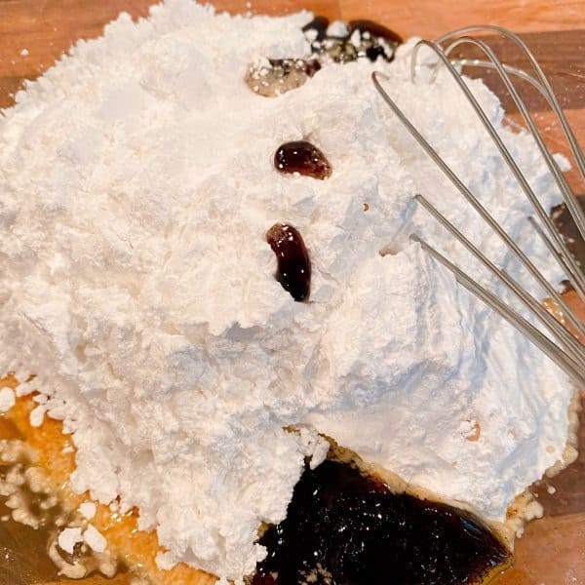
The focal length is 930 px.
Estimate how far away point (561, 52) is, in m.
0.359
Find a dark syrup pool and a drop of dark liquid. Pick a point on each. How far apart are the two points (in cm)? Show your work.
Dark syrup pool: at (372, 536), depth ≈ 28.0 cm
Drop of dark liquid: at (291, 260), depth ≈ 26.5 cm
Offset in the image plane ≈ 8.6 cm
Depth offset = 28.0 − 26.5 = 1.5 cm
Distance = √(offset in the image plane² + depth offset²) = √(8.6² + 1.5²) = 8.7 cm
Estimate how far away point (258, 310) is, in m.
0.259
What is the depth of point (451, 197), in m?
0.297
